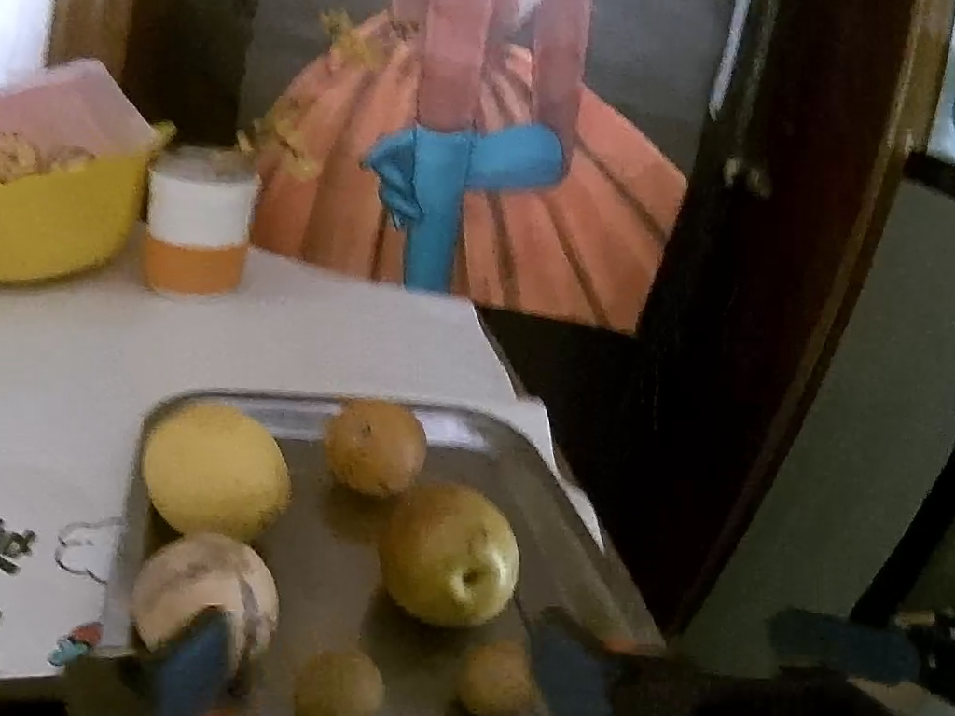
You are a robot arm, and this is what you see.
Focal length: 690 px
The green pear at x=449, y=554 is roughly 51 mm across.
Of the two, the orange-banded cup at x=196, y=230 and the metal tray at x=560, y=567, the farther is the orange-banded cup.
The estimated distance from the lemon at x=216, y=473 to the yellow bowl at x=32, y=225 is 286 mm.
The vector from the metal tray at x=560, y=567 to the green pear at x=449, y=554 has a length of 92 mm.
